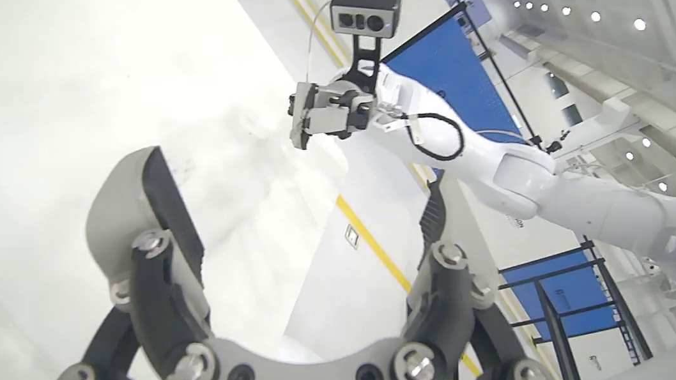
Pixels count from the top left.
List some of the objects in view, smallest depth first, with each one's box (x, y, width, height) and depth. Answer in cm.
1. blue partition panel: [390, 20, 128, 113]; 261.6 cm
2. blue partition panel: [502, 250, 114, 89]; 293.9 cm

